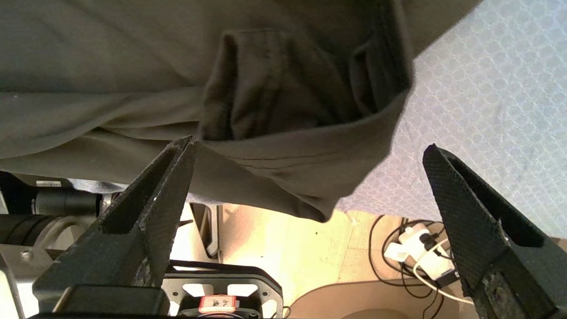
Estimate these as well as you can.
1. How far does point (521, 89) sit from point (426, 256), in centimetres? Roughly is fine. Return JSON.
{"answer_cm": 85}
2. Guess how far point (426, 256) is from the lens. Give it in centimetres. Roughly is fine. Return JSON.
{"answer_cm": 90}
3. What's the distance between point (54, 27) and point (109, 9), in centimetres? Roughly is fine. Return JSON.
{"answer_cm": 3}
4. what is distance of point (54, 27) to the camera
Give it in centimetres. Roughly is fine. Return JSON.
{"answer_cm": 14}
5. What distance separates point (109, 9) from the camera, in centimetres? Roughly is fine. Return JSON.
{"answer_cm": 14}
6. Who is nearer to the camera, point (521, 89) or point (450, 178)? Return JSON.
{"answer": "point (450, 178)"}
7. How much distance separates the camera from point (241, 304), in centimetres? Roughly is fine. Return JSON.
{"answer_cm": 34}
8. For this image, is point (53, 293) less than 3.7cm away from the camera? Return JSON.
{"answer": false}
